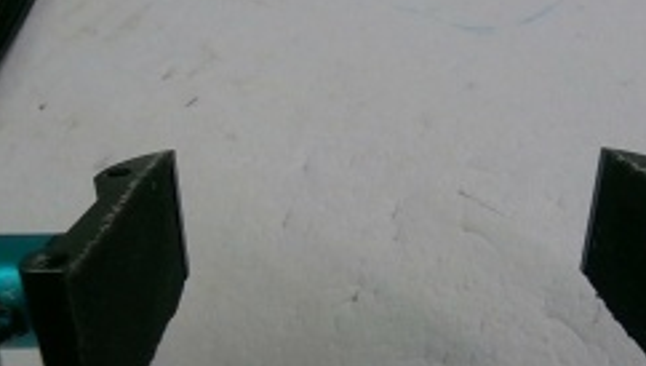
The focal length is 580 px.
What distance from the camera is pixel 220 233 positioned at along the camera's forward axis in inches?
5.80

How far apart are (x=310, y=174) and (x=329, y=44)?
0.055 meters

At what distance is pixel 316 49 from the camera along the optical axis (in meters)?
0.191

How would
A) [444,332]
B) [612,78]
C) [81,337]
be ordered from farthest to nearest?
[612,78] > [444,332] > [81,337]

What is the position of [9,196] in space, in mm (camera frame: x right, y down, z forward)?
(-83, 4, 155)

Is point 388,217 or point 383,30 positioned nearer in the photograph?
point 388,217

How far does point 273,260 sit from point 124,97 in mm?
74

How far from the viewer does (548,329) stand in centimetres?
13.0

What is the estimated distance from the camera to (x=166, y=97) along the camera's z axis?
0.582 ft

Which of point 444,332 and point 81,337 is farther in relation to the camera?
point 444,332

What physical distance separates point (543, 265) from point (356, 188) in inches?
2.02

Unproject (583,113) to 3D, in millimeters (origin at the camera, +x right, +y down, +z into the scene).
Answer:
(77, -21, 171)

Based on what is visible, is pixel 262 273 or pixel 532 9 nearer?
pixel 262 273

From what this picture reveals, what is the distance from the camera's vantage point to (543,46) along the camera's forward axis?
0.190 metres

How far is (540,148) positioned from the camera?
0.163m

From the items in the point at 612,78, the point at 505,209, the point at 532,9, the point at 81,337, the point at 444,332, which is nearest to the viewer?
the point at 81,337

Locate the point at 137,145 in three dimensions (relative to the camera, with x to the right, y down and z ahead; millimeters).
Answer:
(-52, -10, 166)

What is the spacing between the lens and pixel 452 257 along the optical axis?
5.59 inches

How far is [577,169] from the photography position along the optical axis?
0.158m

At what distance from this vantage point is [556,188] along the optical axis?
0.507 ft

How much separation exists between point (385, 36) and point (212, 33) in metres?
0.057

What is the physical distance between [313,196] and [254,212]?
16 millimetres

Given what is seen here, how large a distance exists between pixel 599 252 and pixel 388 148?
72 millimetres
